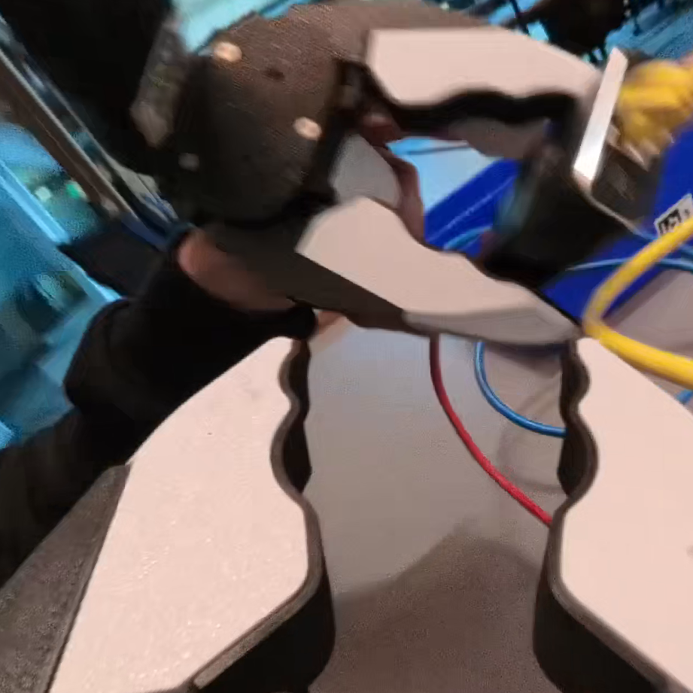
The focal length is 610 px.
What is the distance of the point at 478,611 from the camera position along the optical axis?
0.303 meters

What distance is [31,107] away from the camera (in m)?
4.945

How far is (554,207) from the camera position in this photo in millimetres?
159

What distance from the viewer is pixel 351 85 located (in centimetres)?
21.3

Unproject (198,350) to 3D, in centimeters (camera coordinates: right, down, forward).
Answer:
(-6.7, 0.3, 30.5)

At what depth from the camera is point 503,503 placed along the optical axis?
1.168 ft

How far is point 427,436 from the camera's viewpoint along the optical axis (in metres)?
0.466

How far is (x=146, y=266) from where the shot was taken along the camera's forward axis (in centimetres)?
145.7

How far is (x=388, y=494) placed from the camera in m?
0.435

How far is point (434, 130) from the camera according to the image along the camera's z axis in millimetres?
211
